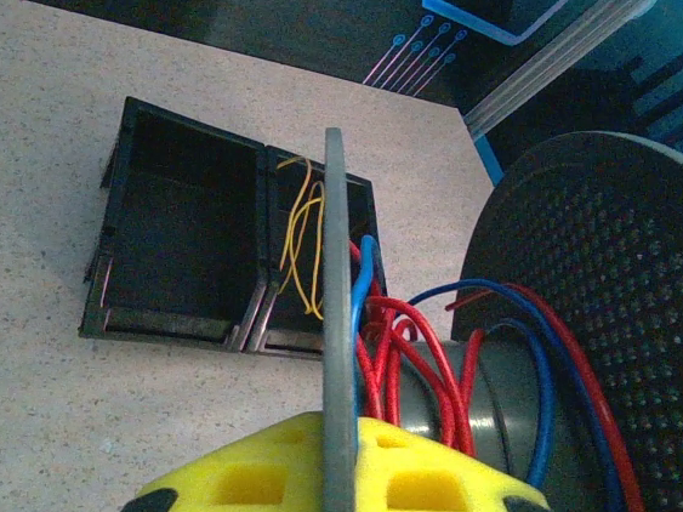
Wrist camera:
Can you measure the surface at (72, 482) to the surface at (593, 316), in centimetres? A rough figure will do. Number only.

33

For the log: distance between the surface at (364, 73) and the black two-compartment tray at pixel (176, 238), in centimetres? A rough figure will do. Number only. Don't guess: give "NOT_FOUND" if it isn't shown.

42

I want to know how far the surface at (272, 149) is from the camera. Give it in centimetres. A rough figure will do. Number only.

43

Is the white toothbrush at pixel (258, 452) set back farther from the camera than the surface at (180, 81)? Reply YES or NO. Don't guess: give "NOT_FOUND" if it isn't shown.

NOT_FOUND

